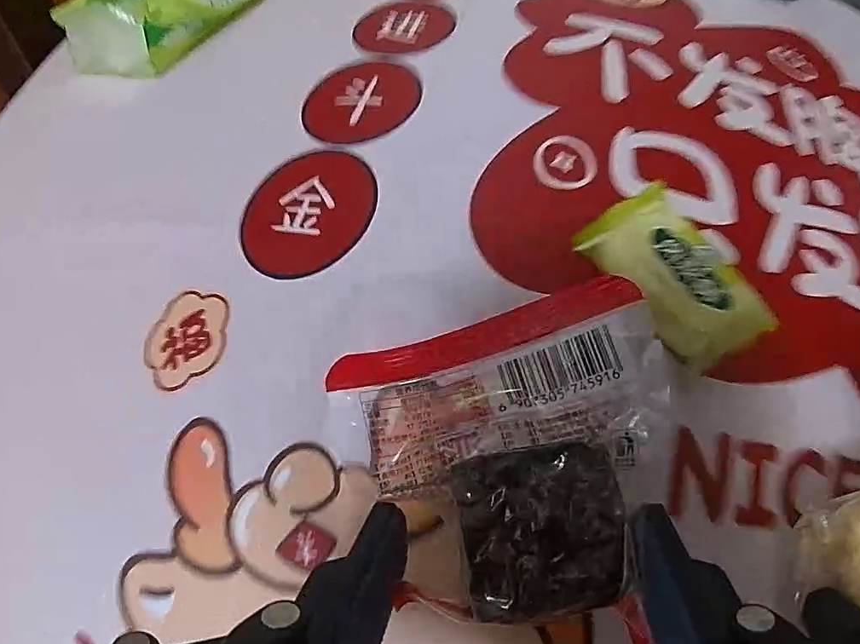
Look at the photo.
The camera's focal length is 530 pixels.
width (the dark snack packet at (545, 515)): 3.7 cm
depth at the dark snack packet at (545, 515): 11.5 cm
